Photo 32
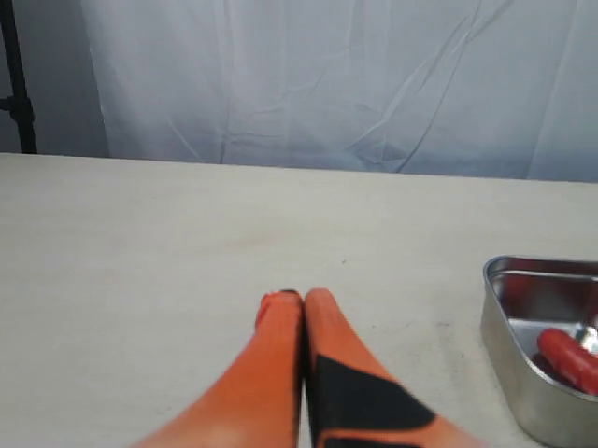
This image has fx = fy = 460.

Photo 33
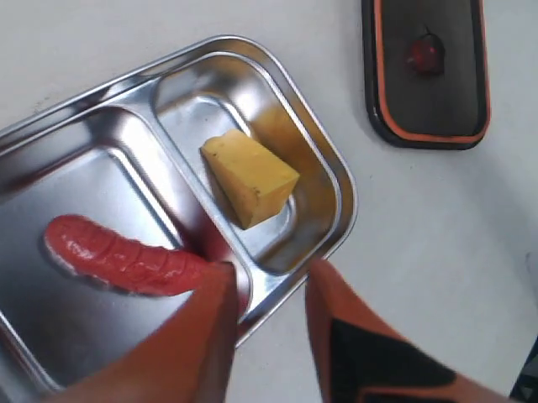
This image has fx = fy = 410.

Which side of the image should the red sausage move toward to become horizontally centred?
right

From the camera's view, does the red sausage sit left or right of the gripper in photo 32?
right

